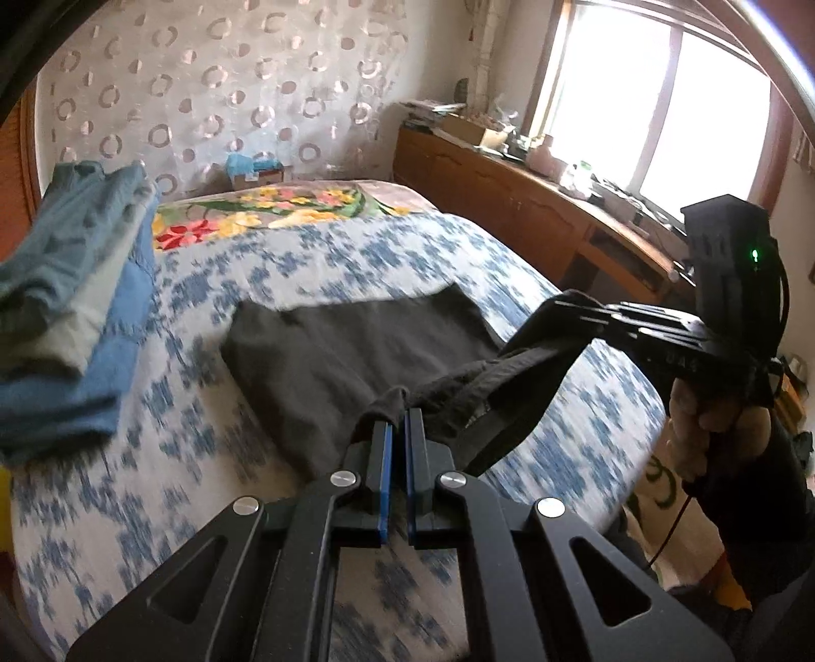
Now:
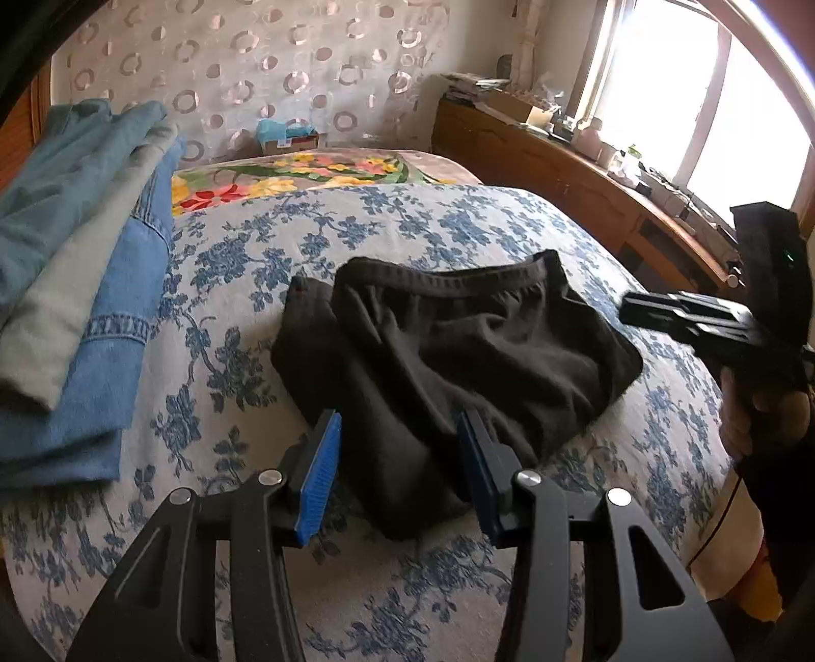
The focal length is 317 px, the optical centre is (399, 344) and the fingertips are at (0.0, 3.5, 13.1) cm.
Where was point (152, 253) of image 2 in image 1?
[142, 284]
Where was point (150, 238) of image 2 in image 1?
[140, 274]
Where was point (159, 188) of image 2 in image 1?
[144, 233]
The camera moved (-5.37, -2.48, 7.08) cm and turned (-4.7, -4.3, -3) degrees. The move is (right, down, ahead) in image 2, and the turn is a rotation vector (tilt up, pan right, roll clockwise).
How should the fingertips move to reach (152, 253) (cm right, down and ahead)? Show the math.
Same point in image 1: (142, 284)
Lens distortion: too large to triangulate
Depth ~ 13.4 cm
Right of the camera ~ -14.1 cm
Down from the camera ~ -5.2 cm
Offset = (right, down, depth) - fingertips = (-14.1, -5.2, 13.4) - (0.0, 3.5, 13.1) = (-14.1, -8.7, 0.3) cm
Between the fingers? no
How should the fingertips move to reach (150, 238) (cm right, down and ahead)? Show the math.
Same point in image 1: (140, 274)
Lens distortion: too large to triangulate
Depth ~ 13.4 cm
Right of the camera ~ -14.5 cm
Down from the camera ~ -6.2 cm
Offset = (right, down, depth) - fingertips = (-14.5, -6.2, 13.4) - (0.0, 3.5, 13.1) = (-14.5, -9.7, 0.3) cm
Between the fingers? no
